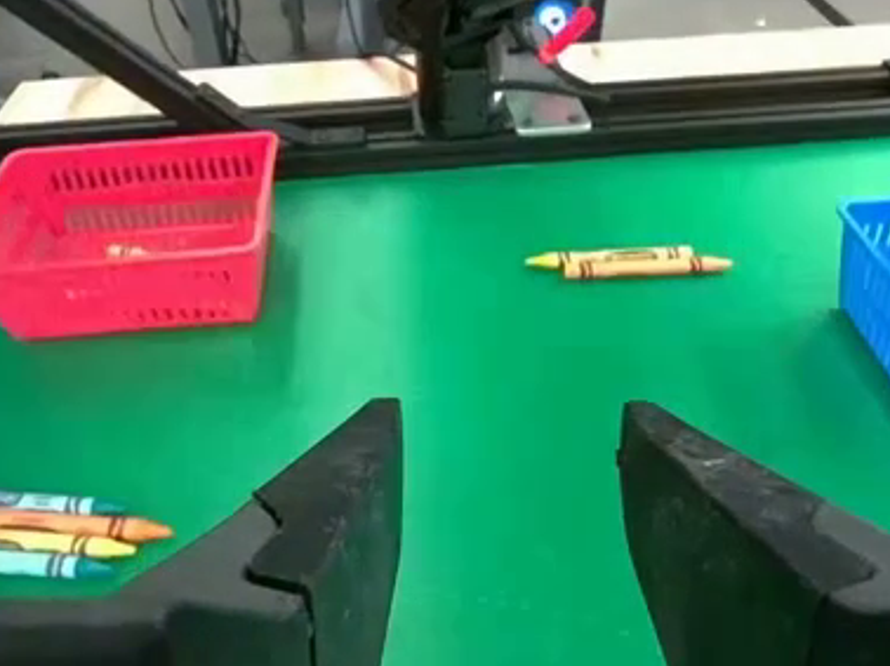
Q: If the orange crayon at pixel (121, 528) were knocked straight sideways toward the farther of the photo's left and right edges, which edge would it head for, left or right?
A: right
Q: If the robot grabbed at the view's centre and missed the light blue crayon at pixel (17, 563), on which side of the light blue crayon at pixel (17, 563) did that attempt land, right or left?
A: right
